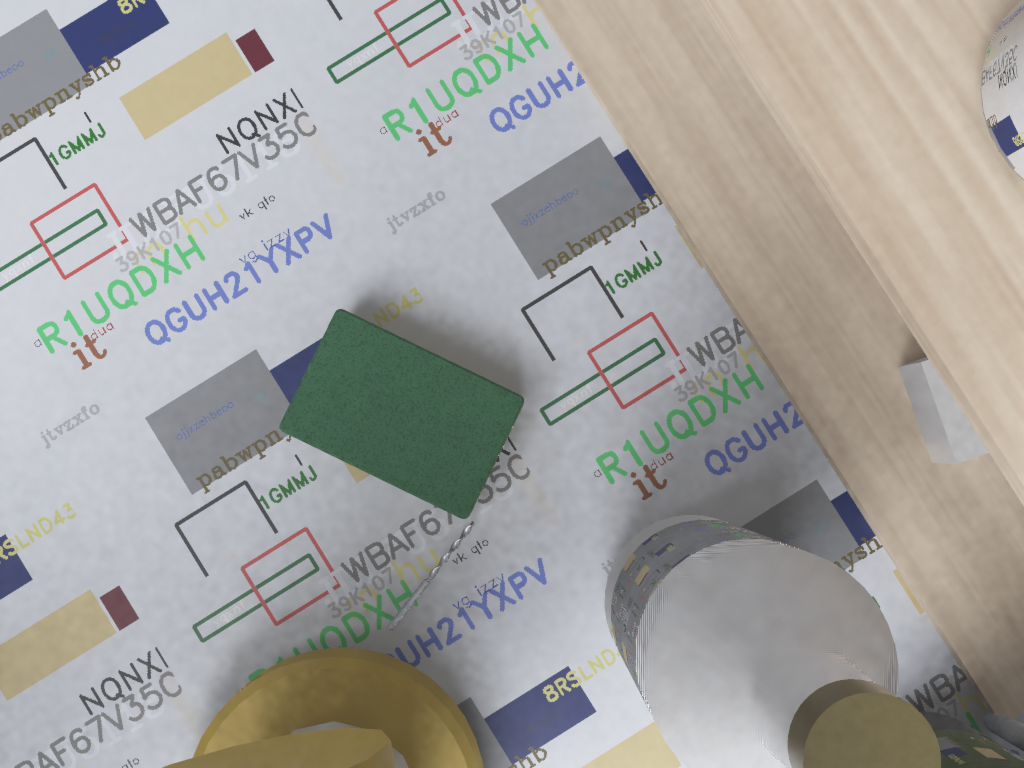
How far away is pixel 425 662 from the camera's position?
1.965 ft

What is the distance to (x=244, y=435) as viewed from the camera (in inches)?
23.75

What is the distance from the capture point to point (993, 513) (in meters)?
0.59

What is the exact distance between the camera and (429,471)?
570mm

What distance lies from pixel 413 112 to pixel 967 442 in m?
0.27

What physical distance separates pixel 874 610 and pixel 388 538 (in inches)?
9.89

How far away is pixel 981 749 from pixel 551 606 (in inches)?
7.21

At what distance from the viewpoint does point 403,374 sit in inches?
22.50

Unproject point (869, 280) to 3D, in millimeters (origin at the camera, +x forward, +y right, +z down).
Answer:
(596, 154, -45)

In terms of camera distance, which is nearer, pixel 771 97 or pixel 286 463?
pixel 771 97

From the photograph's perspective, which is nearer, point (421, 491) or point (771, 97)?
point (771, 97)

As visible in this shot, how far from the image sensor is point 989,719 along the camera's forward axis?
1.942 ft

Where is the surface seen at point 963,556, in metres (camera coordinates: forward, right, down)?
(0.590, 0.193, 0.074)

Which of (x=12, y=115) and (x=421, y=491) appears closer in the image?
(x=421, y=491)

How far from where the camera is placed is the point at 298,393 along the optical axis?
1.874ft

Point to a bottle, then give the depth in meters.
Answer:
[759, 653], 0.368 meters

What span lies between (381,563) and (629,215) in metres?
0.19

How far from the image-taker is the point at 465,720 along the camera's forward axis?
0.59m
